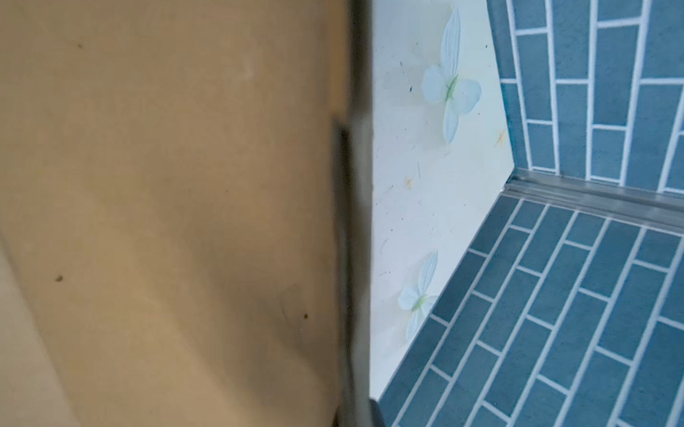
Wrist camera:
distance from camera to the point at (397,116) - 309 millimeters
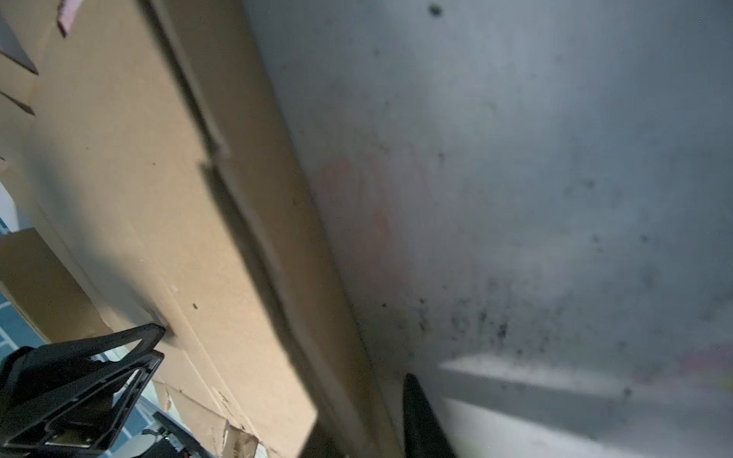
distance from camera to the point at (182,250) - 127 millimeters
